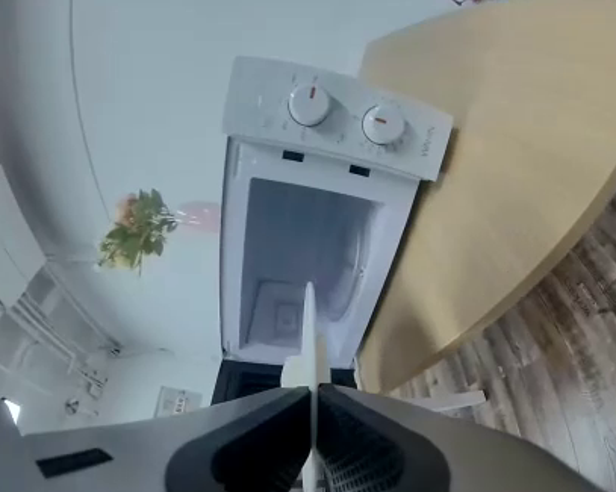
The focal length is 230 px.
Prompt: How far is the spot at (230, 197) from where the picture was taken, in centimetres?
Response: The depth is 25.9cm.

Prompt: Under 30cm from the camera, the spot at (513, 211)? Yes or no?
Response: Yes

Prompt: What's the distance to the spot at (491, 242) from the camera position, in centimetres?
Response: That's 16.3cm.

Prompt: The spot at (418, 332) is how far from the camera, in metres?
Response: I'd say 0.234m.

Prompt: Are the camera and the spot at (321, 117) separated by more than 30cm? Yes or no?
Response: No

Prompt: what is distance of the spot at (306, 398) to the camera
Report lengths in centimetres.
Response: Depth: 8.8cm.

